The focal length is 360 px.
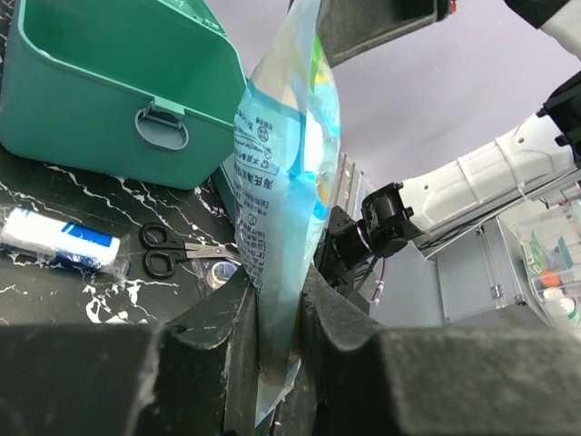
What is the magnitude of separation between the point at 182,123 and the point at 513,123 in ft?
2.18

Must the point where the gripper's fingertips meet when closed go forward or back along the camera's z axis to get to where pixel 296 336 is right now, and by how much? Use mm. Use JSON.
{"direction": "back", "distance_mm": 43}

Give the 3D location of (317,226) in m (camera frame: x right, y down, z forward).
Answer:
(0.009, 0.002, 0.096)

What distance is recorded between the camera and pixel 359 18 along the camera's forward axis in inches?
5.55

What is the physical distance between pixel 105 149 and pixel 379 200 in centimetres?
36.0

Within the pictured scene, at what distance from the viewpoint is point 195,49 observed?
0.43m

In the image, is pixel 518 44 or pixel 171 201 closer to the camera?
pixel 171 201

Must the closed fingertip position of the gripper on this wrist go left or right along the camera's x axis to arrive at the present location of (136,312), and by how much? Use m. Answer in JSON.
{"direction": "left", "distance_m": 0.133}

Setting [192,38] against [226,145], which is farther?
[192,38]

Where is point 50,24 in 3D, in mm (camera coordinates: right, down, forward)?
(-237, -199, 357)

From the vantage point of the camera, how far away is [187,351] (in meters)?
0.04

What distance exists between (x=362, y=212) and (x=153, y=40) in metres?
0.36

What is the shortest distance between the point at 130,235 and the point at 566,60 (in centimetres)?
74.9

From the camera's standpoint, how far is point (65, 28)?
36.6cm

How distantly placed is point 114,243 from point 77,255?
0.03 metres

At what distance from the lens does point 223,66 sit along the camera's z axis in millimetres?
440

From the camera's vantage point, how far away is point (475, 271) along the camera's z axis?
769 mm

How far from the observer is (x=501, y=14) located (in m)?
0.59

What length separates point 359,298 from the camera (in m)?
0.58

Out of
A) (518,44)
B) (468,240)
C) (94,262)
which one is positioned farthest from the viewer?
(468,240)

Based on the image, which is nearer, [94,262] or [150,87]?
[94,262]

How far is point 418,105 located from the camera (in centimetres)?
70.5

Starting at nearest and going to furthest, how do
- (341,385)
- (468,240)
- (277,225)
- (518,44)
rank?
(341,385)
(277,225)
(518,44)
(468,240)

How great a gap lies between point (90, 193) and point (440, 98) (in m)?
0.64

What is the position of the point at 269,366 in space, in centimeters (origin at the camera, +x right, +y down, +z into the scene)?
(-0.5, 4.5, 10.9)

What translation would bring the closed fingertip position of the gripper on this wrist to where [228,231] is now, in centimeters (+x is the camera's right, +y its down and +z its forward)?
(-6.9, -0.5, 30.5)

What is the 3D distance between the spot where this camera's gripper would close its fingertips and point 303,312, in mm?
59
